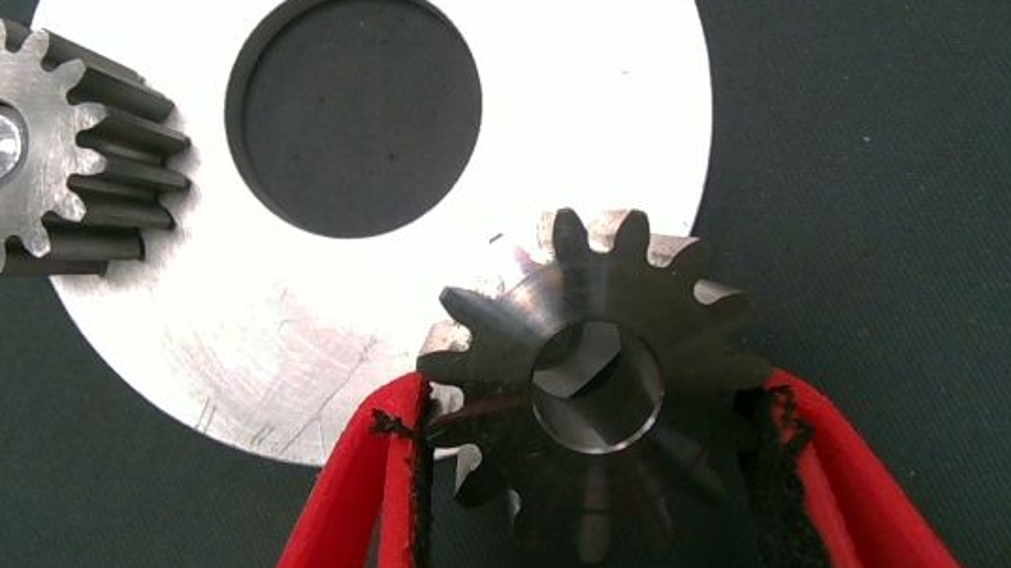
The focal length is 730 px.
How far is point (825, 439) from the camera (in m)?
0.077
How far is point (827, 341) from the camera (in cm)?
14.4
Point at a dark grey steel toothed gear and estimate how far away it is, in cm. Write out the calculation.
Location: (612, 290)
Opposite edges: (457, 487), (728, 289)
Span in pixels = sqrt((728 - 457)**2 + (487 - 289)**2) = 336 px
Physical span ~ 4.0 cm
Depth = focal length * physical span / span in pixels = 730 * 4.0 / 336 = 8.7 cm
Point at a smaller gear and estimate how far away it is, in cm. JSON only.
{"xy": [44, 147], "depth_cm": 11.8}
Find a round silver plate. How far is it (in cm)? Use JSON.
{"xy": [256, 328], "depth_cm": 14.2}
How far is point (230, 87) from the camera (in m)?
0.147
